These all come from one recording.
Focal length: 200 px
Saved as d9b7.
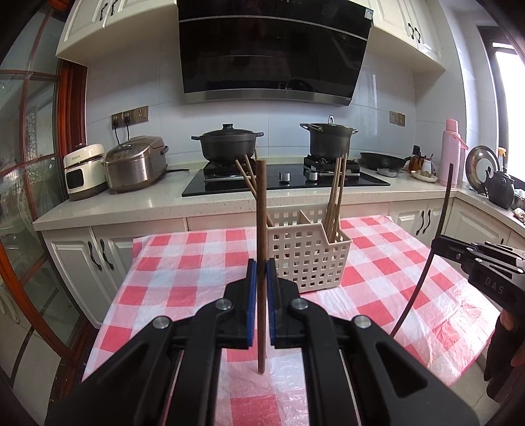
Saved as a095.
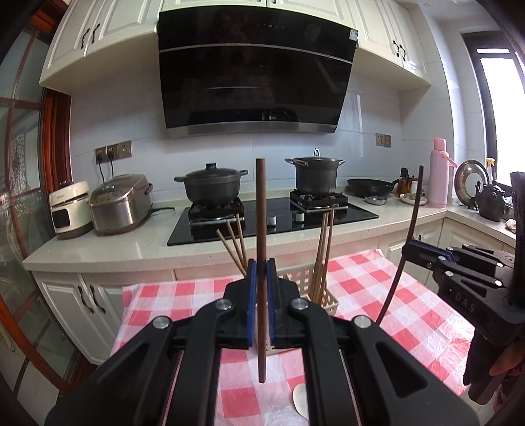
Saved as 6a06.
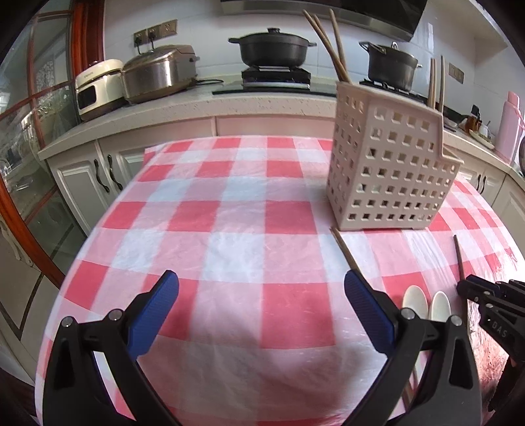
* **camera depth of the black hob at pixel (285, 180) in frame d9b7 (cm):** 68.2
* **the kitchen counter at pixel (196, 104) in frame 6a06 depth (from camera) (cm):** 37.3
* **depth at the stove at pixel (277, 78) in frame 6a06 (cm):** 52.1
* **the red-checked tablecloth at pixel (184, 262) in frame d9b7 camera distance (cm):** 45.0
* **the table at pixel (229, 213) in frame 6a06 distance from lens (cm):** 23.6
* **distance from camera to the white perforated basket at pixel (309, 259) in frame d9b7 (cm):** 31.7
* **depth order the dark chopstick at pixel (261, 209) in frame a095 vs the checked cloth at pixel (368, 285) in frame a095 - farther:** checked cloth
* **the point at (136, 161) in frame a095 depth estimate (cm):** 93.6
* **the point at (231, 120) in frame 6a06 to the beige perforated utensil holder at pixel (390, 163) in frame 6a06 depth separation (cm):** 26.3
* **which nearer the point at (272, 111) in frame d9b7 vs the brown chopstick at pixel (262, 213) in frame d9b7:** brown chopstick at pixel (262, 213) in frame d9b7
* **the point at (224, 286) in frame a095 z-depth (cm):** 53.8
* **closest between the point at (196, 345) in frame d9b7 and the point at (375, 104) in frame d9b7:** point at (196, 345) in frame d9b7
